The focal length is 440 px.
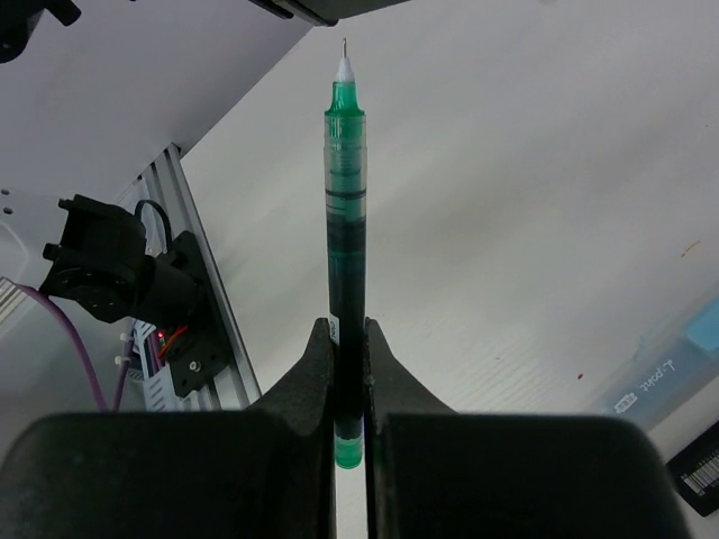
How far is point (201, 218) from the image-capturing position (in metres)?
0.54

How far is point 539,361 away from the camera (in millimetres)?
272

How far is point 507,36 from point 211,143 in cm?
39.6

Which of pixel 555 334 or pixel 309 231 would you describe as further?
pixel 309 231

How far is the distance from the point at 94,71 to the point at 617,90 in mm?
597

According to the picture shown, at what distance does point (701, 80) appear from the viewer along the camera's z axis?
28.9cm

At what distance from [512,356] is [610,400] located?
0.06 meters

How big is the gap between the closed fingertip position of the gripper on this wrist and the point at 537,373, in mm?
171

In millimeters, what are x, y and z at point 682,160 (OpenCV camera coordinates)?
(206, -70, 275)

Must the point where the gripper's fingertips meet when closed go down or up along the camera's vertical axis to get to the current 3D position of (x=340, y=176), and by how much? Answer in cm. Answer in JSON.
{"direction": "up", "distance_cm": 4.2}

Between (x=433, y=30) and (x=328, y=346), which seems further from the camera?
(x=433, y=30)

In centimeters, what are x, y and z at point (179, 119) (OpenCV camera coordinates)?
(-26.4, -22.4, 64.7)

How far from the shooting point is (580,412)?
24.9 cm

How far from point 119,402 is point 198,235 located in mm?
201

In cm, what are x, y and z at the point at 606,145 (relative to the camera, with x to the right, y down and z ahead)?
(17.5, -8.8, 30.5)

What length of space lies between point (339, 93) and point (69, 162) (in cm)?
67.8

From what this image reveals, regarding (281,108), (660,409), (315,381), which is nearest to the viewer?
(315,381)

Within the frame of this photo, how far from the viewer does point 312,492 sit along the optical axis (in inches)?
2.23

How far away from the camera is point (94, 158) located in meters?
0.63

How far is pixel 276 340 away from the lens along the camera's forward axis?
1.289 ft

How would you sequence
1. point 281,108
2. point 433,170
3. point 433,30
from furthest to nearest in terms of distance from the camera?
point 281,108
point 433,30
point 433,170

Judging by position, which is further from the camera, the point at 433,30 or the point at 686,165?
the point at 433,30

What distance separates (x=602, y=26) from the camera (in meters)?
0.35

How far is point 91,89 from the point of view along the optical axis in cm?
57.4

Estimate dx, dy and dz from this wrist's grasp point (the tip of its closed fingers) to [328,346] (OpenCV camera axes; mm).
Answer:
(-6, 0, -31)

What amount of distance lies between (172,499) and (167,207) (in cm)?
61.3

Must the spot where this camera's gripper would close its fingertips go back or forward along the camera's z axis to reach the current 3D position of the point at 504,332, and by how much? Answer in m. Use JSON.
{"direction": "forward", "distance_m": 0.141}
